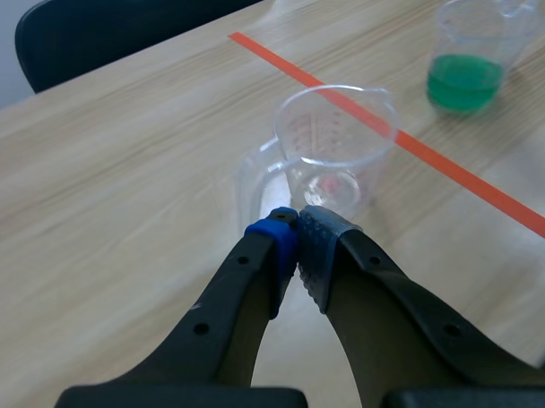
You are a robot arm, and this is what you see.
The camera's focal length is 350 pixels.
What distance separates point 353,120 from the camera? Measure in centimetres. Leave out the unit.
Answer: 30.6
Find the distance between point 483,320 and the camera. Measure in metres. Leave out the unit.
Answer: 0.250
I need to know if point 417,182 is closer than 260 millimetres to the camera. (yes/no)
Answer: no
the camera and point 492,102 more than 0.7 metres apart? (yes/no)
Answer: no
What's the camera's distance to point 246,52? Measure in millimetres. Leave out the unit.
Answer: 516
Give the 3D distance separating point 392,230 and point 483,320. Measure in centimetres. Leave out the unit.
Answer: 9.5
